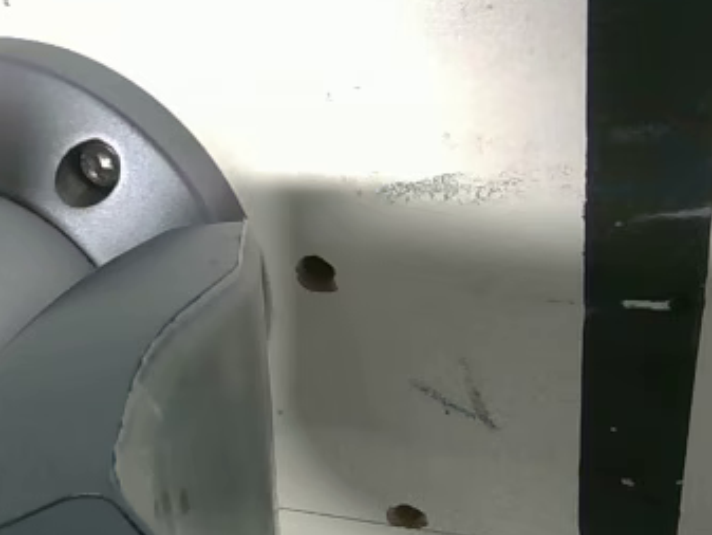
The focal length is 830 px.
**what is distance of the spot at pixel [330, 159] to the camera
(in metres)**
0.157 metres

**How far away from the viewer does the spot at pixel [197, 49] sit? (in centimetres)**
15.2 centimetres

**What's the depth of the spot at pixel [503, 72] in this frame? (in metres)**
0.142 metres

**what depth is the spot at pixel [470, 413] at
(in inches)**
7.1 inches

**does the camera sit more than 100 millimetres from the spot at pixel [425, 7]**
yep

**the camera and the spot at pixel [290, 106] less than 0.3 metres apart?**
yep

